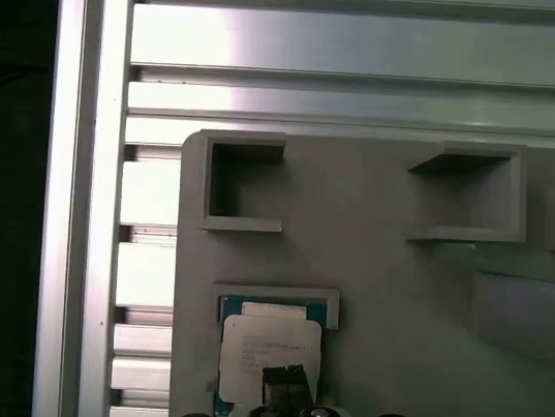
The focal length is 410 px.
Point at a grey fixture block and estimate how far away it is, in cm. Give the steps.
Pixel: (470, 183)
Opposite edges: (416, 191), (525, 192)
Span in the image = sqrt((525 - 416)^2 + (192 - 191)^2) = 109 px
Actual span: about 4.8 cm
Depth = focal length * actual span / span in the image = 410 * 4.8 / 109 = 18.1 cm
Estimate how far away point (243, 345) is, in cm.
17.8
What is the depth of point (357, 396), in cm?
19.3
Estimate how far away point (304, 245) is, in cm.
19.5
